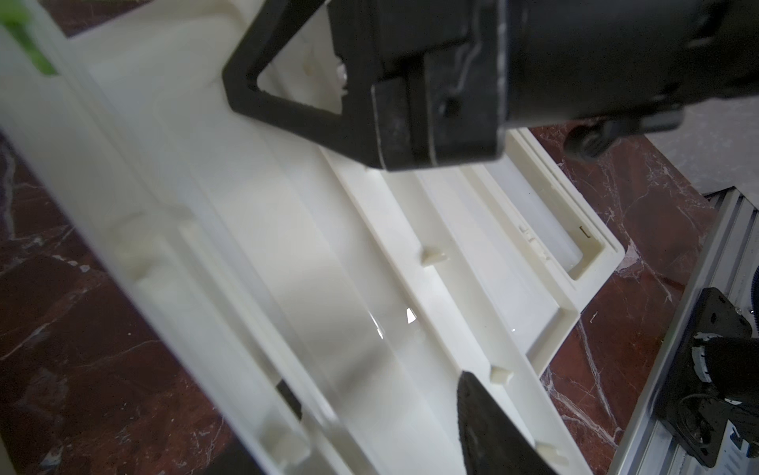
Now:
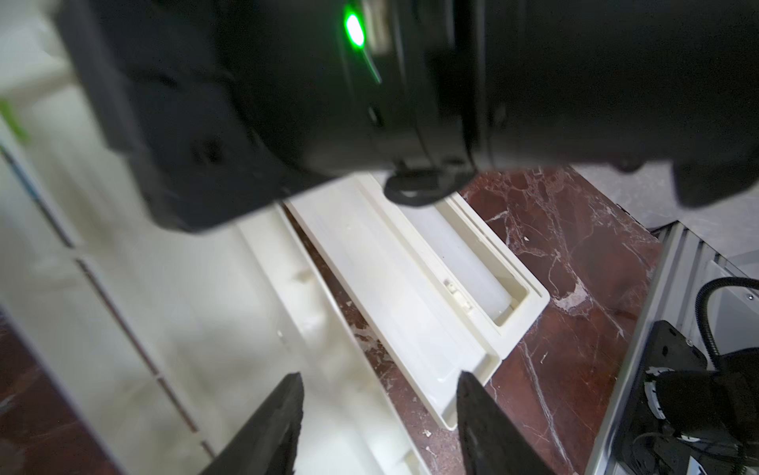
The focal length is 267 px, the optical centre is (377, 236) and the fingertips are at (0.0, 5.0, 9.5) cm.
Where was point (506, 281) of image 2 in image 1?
[575, 234]
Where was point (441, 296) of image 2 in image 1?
[514, 245]
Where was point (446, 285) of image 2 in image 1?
[523, 232]
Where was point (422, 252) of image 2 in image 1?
[498, 196]
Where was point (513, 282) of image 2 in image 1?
[584, 235]
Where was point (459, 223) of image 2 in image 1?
[530, 167]
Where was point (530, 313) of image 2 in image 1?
[606, 268]
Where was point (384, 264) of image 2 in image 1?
[456, 207]
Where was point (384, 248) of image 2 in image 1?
[456, 191]
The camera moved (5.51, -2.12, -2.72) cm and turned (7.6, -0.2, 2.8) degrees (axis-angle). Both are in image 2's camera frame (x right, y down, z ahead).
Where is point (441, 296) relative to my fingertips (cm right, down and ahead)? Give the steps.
Match in image 1: (514, 245)
Lens distortion: small
Without the rotation = (514, 245) rotated by (-7.6, 0.2, -2.8) degrees = (518, 274)
Shift in x = 518 - 441 = 77 px
Pixels from centre = 518 - 377 = 141 px
Depth = (focal length * move right - pixels from centre * move ahead) / shift = (267 * 5.51 - 141 * (-2.72)) / 77 = (1471.17 - (-383.52)) / 77 = 1854.69 / 77 = 24.1 cm
Right of the camera: about 5.7 cm
Down from the camera: about 5.1 cm
Offset = (right, down, depth) - fingertips = (5.7, 5.1, 24.1) - (0.0, 5.0, 9.5) = (5.7, 0.1, 14.6) cm
Between the fingers? no
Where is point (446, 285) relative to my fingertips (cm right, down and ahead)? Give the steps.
Match in image 1: (523, 232)
Lens distortion: small
Without the rotation = (523, 232) rotated by (-7.6, 0.2, -2.8) degrees = (525, 260)
Shift in x = 525 - 446 = 79 px
Pixels from centre = 525 - 377 = 148 px
Depth = (focal length * move right - pixels from centre * move ahead) / shift = (267 * 5.51 - 148 * (-2.72)) / 79 = (1471.17 - (-402.56)) / 79 = 1873.73 / 79 = 23.7 cm
Right of the camera: about 6.1 cm
Down from the camera: about 4.1 cm
Offset = (right, down, depth) - fingertips = (6.1, 4.1, 23.7) - (0.0, 5.0, 9.5) = (6.1, -0.9, 14.2) cm
Between the fingers? no
